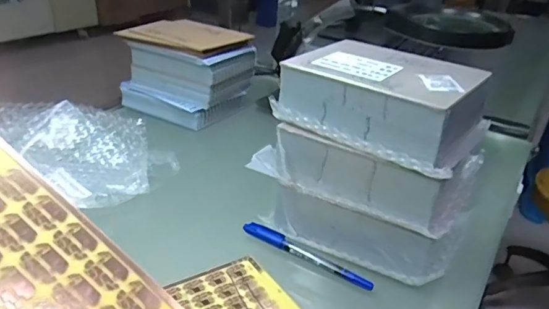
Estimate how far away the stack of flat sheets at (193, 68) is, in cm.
75.2
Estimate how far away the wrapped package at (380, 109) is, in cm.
44.1
